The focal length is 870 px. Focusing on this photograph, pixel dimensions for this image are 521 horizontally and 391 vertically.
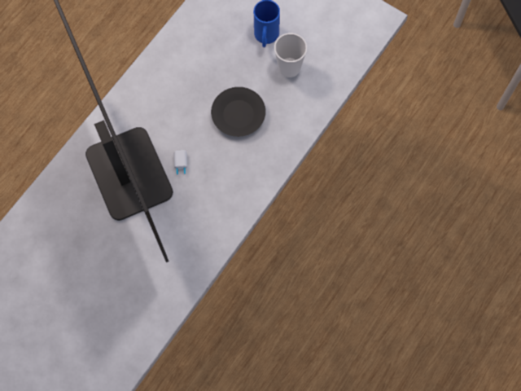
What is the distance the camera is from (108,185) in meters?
2.191

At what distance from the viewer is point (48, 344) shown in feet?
6.782

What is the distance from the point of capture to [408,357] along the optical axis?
116.44 inches

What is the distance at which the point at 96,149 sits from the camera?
2.225 metres

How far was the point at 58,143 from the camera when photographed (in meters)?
3.233

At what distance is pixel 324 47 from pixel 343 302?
104.4 cm

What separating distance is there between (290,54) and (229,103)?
0.685 ft

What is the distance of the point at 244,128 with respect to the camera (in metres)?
2.245

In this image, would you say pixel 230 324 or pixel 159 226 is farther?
pixel 230 324

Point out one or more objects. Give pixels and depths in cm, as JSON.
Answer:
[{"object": "mug", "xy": [266, 14], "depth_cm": 231.7}, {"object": "plate", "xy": [238, 112], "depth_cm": 226.4}]

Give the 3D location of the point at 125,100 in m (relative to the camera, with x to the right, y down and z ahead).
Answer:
(-0.355, -0.250, 2.282)

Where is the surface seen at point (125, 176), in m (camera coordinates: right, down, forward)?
(-0.334, -0.047, 2.148)

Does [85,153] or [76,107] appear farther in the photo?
[76,107]

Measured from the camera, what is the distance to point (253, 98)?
226.6 centimetres

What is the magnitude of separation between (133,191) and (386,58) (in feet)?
4.928

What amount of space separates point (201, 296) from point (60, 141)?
53.43 inches

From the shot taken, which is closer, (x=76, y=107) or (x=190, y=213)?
(x=190, y=213)

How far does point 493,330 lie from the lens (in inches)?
117.57
